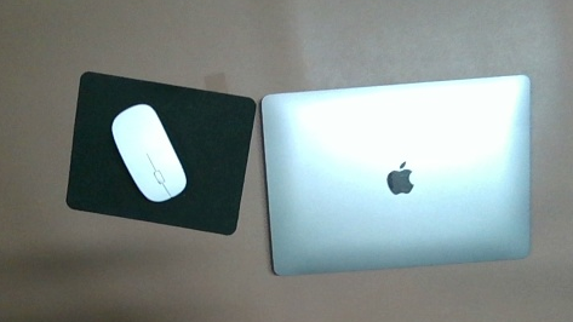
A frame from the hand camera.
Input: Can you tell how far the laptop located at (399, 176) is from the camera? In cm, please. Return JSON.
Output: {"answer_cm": 54}
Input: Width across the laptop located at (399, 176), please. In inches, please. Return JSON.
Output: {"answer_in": 8}
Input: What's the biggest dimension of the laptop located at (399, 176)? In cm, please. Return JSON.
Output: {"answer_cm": 30}
